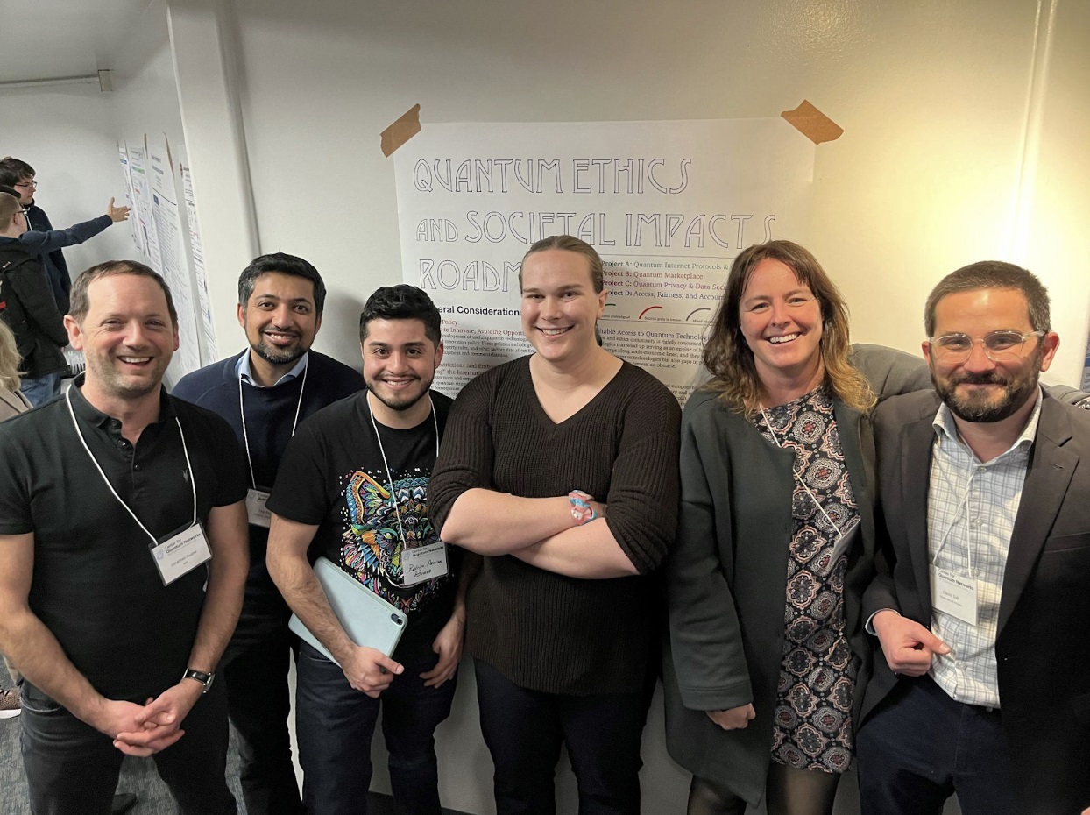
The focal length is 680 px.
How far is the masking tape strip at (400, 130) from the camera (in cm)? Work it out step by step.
Edge pixels: (419, 104), (385, 157)
Actual span ≈ 18.5 cm
Apparent span = √((419 − 385)² + (157 − 104)²) = 63 px
Distance from the camera = focal length × actual span / apparent span = 680 × 18.5 / 63 = 199.7 cm
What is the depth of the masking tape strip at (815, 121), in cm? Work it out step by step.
Edge pixels: (781, 113), (843, 132)
Actual span ≈ 15.9 cm
Apparent span = √((843 − 781)² + (132 − 113)²) = 65 px
Distance from the camera = focal length × actual span / apparent span = 680 × 15.9 / 65 = 166.3 cm
